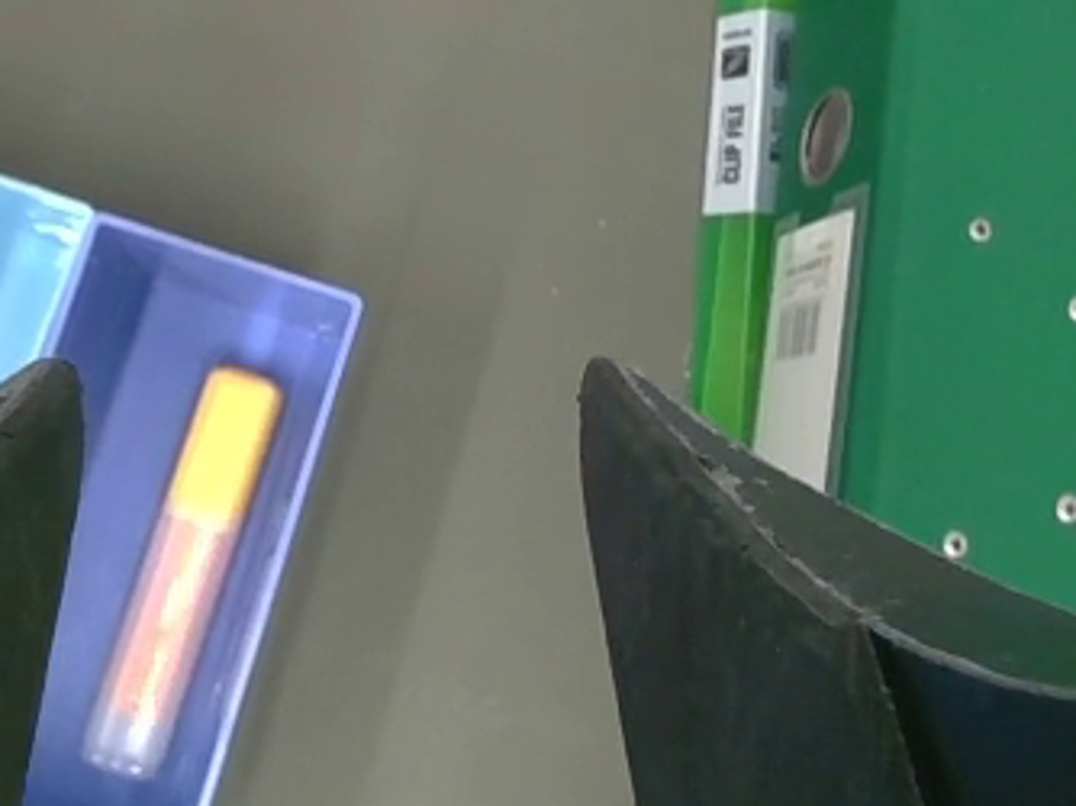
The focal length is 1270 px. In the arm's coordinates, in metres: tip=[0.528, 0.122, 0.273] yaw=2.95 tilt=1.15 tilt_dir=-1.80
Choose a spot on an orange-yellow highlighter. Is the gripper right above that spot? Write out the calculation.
Orange-yellow highlighter: pixel (220, 459)
Going straight down, the gripper lands at: (260, 500)
Gap right in the image: about -0.012 m
Gap up in the image: about 0.011 m
Image right, in the arm's axes = (cos(yaw), sin(yaw)) = (cos(2.95), sin(2.95)) = (-0.982, 0.190)
Image up, in the arm's axes = (-sin(yaw), cos(yaw)) = (-0.190, -0.982)
Move = gap right * image right + gap up * image up = -0.012 * (-0.982, 0.190) + 0.011 * (-0.190, -0.982) = (0.010, -0.013) m
Goal = tip + move = (0.528, 0.122) + (0.010, -0.013) = (0.538, 0.109) m
Distance to move = sqrt(0.010^2 + (-0.013)^2) = 0.016 m
Lined up (within 0.02 m)? 0.016 < 0.02, so yes
